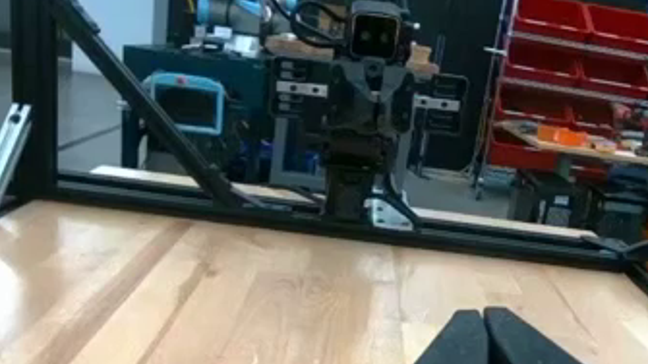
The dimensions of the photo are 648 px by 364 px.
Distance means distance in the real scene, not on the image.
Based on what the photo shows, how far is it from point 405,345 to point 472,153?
165.34 inches

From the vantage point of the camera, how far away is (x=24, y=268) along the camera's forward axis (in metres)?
0.586

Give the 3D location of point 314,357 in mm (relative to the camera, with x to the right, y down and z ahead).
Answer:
(-6, 135, 478)

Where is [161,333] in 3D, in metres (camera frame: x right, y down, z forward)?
(-0.122, 0.118, 0.495)

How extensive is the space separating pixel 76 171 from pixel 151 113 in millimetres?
155

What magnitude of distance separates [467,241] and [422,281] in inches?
5.21

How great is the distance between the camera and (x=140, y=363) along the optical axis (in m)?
0.449

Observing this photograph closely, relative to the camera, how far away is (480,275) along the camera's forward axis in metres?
0.686

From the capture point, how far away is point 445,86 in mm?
605

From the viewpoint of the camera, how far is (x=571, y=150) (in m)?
2.854

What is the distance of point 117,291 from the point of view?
1.838ft

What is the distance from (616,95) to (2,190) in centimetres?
402.5

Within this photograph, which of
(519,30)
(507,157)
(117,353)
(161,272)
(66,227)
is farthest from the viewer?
(519,30)

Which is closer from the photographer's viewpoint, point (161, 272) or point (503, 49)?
point (161, 272)

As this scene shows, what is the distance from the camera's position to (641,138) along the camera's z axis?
3.147 metres

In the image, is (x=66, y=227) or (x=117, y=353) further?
(x=66, y=227)

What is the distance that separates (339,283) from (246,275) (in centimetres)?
9.1

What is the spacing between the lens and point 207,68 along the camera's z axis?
269.7cm

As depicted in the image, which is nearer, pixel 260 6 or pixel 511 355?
pixel 511 355

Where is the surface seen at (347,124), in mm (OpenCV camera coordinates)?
(24, -51, 578)

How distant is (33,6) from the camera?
0.710 metres

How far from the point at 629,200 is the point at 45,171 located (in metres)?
2.759

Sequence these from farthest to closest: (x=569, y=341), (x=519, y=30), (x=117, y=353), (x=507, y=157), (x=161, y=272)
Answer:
(x=519, y=30) → (x=507, y=157) → (x=161, y=272) → (x=569, y=341) → (x=117, y=353)
